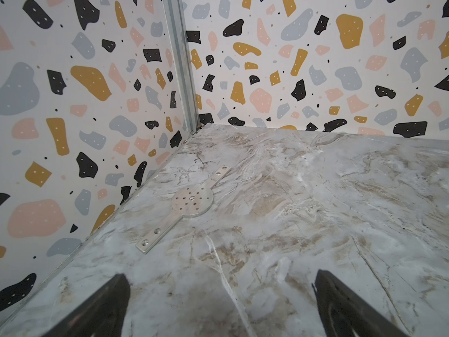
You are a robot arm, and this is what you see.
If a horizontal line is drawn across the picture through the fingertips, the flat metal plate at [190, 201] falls above it.
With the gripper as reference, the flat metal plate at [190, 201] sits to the left.
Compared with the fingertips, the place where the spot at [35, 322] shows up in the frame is lower.
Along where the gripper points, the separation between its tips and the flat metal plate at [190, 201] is 18.8 centimetres.
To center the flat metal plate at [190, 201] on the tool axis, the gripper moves 4.8 centimetres to the left and 7.8 centimetres down.
